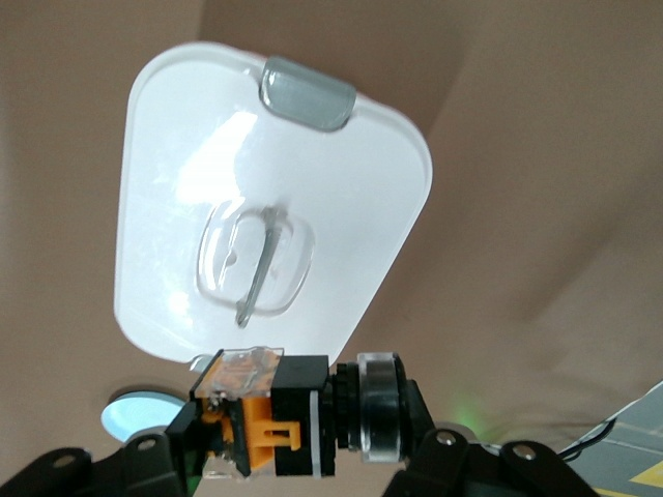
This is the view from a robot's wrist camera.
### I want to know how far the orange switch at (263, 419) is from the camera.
4.6 inches

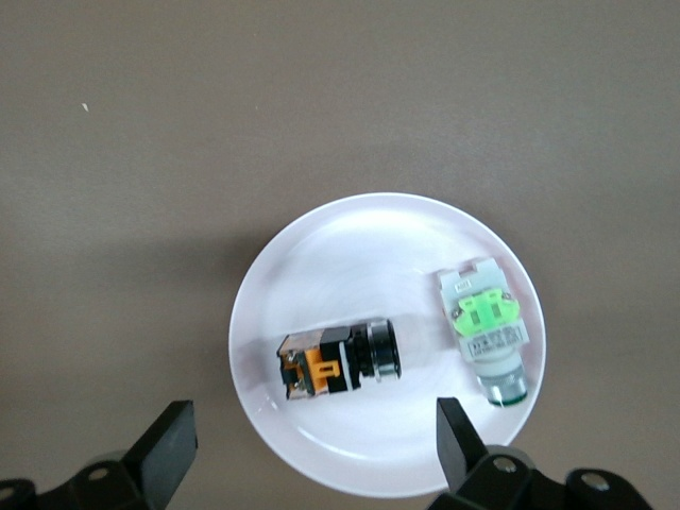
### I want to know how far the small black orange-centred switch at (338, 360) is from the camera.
8.8 inches

